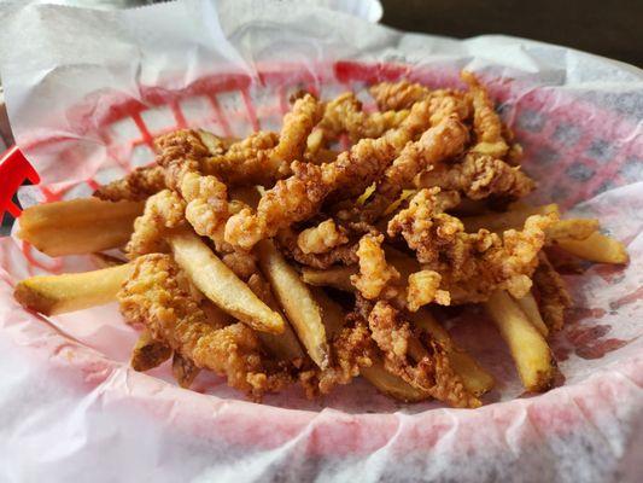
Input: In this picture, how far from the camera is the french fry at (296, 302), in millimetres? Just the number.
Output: 301
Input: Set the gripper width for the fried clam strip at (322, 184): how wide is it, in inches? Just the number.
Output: 0.6
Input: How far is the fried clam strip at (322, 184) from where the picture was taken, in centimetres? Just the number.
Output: 30.2
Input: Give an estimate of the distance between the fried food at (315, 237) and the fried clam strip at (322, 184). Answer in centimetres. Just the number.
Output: 1.7
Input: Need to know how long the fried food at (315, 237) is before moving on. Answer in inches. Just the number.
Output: 7.5
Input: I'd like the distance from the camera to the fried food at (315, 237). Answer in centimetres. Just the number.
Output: 29.7
